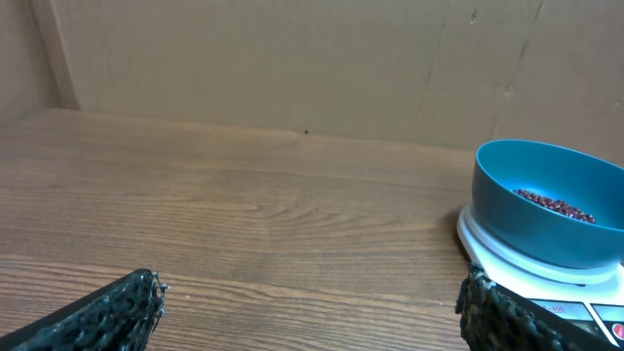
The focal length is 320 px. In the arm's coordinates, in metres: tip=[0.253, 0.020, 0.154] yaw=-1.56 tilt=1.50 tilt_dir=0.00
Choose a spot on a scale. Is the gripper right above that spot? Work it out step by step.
Scale: pixel (579, 293)
Spot straight below the gripper: below the image
Gap right in the image ≈ 0.256 m
Gap up in the image ≈ 0.127 m
Image right, in the arm's axes = (cos(yaw), sin(yaw)) = (cos(-1.56), sin(-1.56)) = (0.011, -1.000)
Image up, in the arm's axes = (-sin(yaw), cos(yaw)) = (1.000, 0.011)
Move = gap right × image right + gap up × image up = 0.256 × (0.011, -1.000) + 0.127 × (1.000, 0.011) = (0.130, -0.255) m
Target = tip + move = (0.253, 0.020) + (0.130, -0.255) = (0.383, -0.235) m
Distance to move = √(0.130² + (-0.255)²) = 0.286 m
Lined up (within 0.02 m)? 0.286 ≥ 0.02, so no
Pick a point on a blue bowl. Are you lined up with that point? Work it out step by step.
Blue bowl: pixel (544, 169)
Spot straight below the gripper: below the image
Gap right in the image ≈ 0.291 m
Gap up in the image ≈ 0.270 m
Image right, in the arm's axes = (cos(yaw), sin(yaw)) = (cos(-1.56), sin(-1.56)) = (0.011, -1.000)
Image up, in the arm's axes = (-sin(yaw), cos(yaw)) = (1.000, 0.011)
Move = gap right × image right + gap up × image up = 0.291 × (0.011, -1.000) + 0.270 × (1.000, 0.011) = (0.273, -0.288) m
Target = tip + move = (0.253, 0.020) + (0.273, -0.288) = (0.526, -0.268) m
Distance to move = √(0.273² + (-0.288)²) = 0.397 m
Lined up (within 0.02 m)? 0.397 ≥ 0.02, so no
